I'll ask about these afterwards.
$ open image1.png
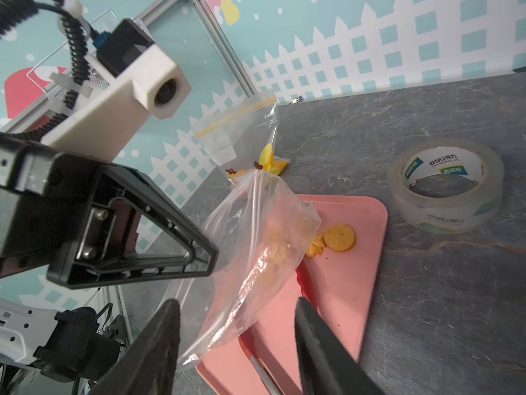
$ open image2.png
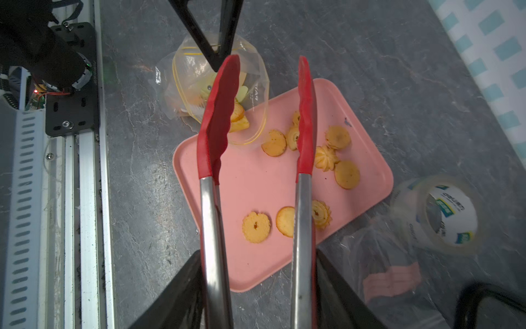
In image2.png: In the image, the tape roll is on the right.
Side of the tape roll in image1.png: right.
